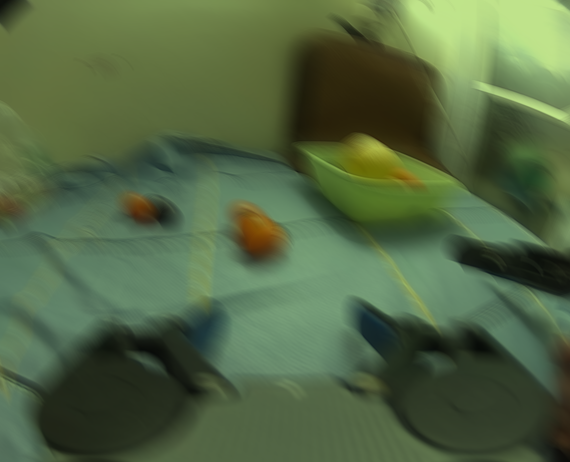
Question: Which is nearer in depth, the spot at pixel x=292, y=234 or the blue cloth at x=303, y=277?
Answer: the blue cloth at x=303, y=277

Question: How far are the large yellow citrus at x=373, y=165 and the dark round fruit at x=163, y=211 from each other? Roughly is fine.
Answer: 223mm

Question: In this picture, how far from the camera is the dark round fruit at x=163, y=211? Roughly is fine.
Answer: 245mm

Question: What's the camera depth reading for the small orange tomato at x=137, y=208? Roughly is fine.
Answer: 247mm

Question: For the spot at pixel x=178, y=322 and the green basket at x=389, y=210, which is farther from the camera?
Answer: the green basket at x=389, y=210

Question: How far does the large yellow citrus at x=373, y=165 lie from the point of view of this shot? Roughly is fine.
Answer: 266mm

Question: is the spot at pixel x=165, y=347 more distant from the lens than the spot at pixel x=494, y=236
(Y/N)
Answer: N

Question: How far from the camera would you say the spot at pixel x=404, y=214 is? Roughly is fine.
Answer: 270mm

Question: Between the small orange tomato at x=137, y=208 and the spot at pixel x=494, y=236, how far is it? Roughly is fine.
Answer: 449mm

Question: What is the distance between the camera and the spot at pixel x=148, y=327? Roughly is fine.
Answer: 146mm

